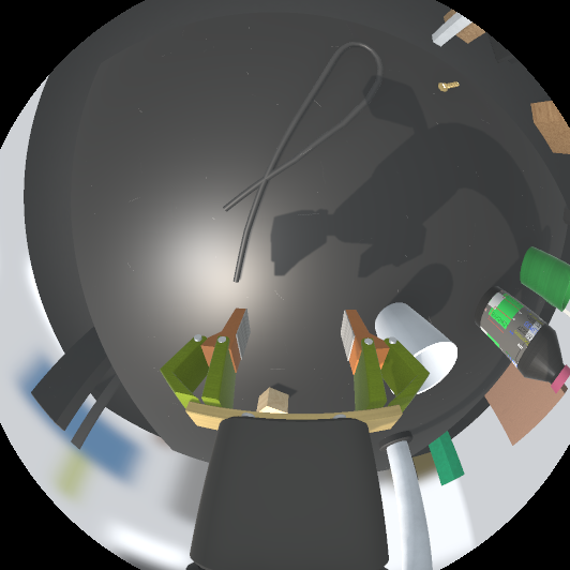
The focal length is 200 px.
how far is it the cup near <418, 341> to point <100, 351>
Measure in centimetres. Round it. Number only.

117

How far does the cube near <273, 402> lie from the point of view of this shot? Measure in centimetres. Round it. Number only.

23

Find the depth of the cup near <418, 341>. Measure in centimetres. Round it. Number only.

12

